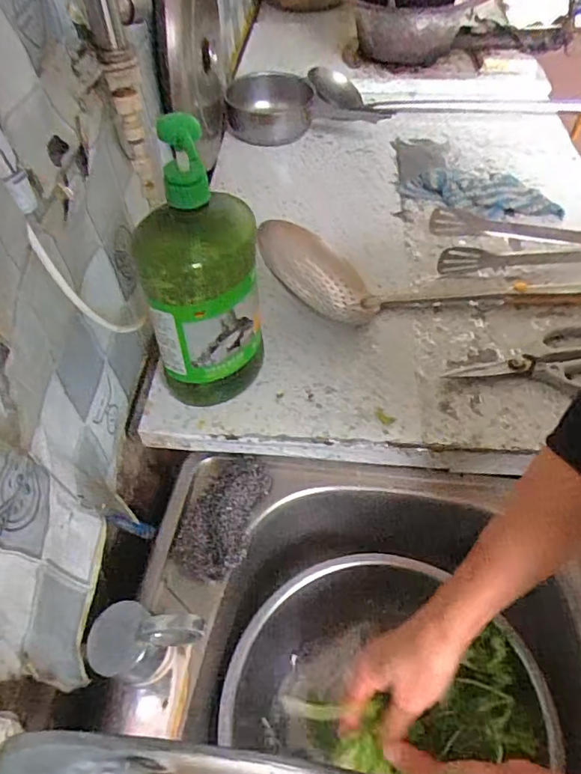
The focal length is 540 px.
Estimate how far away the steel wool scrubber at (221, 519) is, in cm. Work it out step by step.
Opposite edges: (245, 458), (193, 579)
Actual span ~ 12.9 cm
Apparent span = sqrt((245 - 193)**2 + (579 - 458)**2) = 132 px
Distance = focal length * actual span / apparent span = 540 * 12.9 / 132 = 52.8 cm
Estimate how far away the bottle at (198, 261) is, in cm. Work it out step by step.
Opposite edges: (187, 113), (205, 407)
Actual span ~ 26.9 cm
Apparent span = sqrt((205 - 187)**2 + (407 - 113)**2) = 295 px
Distance = focal length * actual span / apparent span = 540 * 26.9 / 295 = 49.2 cm
